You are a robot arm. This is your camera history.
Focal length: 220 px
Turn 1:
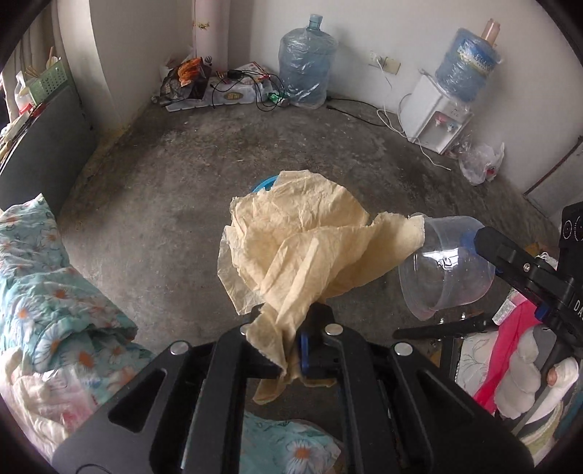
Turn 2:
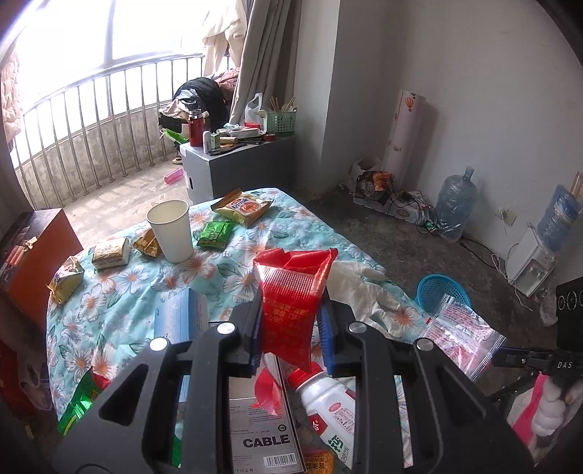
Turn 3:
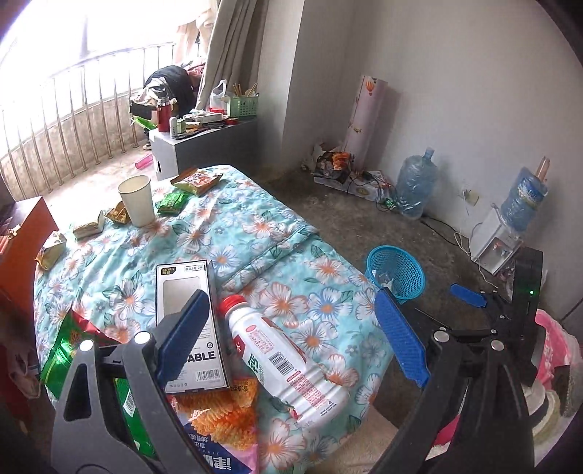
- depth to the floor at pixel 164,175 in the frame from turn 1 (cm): 73
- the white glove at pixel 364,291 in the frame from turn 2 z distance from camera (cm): 29
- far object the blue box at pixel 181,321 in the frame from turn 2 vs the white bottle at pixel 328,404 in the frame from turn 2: blue box
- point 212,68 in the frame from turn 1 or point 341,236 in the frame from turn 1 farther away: point 212,68 in the frame from turn 1
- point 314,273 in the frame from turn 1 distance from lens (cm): 8
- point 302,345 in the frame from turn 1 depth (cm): 7
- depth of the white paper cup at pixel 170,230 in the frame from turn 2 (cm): 29
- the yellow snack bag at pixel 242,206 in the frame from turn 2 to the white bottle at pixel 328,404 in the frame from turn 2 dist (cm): 38
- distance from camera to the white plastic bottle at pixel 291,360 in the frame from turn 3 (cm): 21
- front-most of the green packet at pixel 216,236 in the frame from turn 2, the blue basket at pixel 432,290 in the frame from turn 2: green packet
